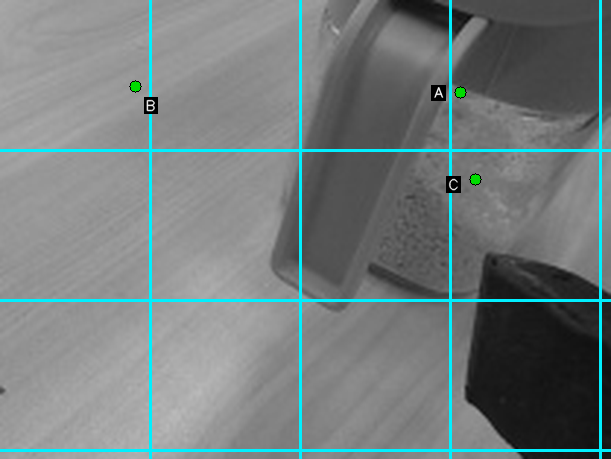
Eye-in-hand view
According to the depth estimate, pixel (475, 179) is 169 mm from the camera.
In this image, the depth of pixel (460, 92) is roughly 153 mm.
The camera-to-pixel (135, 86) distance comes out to 240 mm.
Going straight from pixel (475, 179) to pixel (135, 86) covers 135 mm.
